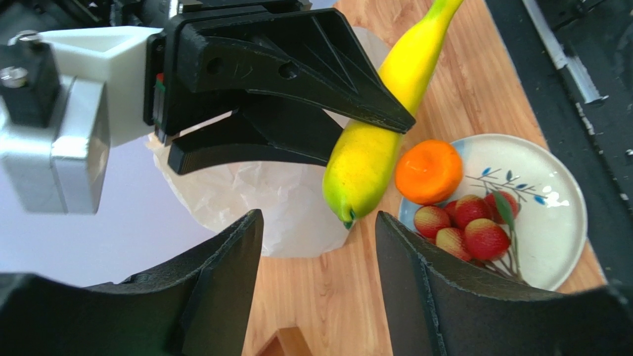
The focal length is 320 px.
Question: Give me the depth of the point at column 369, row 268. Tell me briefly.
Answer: Roughly 48.7 centimeters.

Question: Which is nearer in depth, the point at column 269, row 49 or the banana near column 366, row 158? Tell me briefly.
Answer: The closer one is the point at column 269, row 49.

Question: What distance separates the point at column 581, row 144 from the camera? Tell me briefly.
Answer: 34.0 centimeters, roughly.

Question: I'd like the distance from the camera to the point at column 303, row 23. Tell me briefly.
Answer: The point at column 303, row 23 sits about 16.1 centimeters away.

